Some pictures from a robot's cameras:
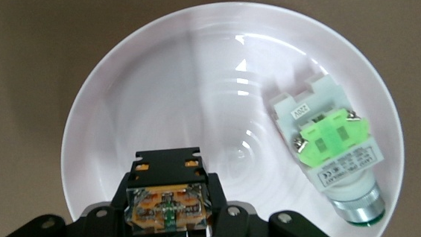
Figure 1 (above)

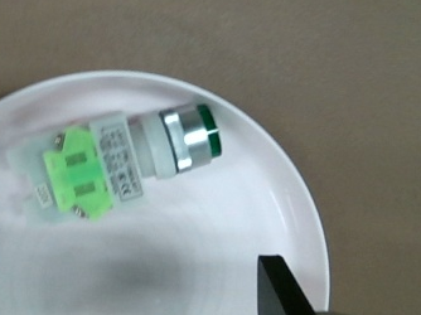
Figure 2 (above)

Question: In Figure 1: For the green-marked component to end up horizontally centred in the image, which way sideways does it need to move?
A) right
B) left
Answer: B)

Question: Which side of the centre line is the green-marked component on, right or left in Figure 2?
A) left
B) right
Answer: A)

